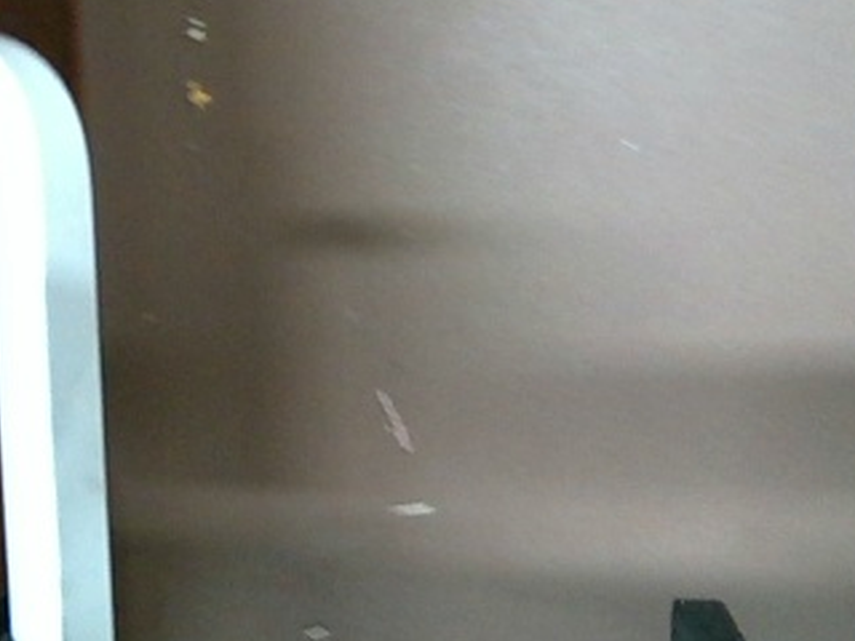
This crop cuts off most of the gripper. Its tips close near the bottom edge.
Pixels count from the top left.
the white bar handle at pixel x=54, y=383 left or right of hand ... left
